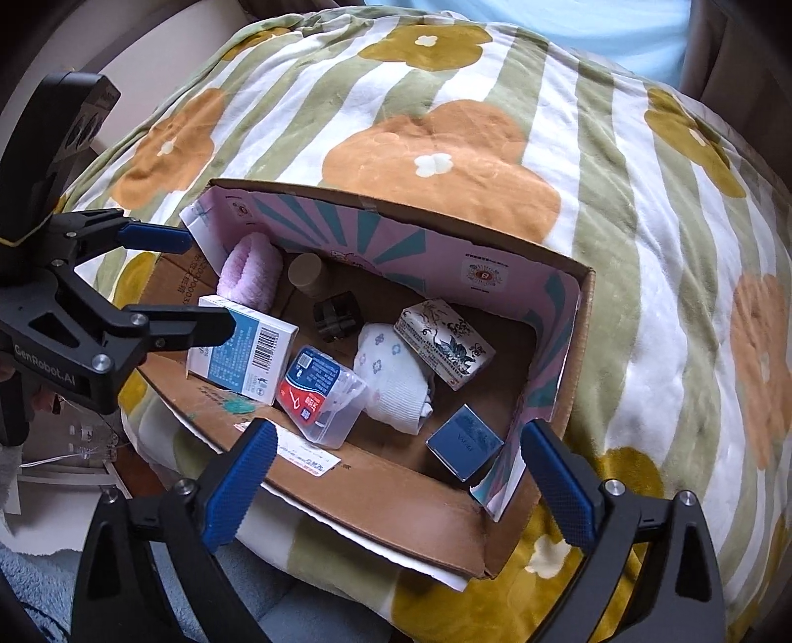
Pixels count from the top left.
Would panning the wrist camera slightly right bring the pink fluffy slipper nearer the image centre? No.
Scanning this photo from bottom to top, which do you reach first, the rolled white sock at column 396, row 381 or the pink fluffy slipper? The rolled white sock.
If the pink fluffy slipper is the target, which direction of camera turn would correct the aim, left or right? Left.
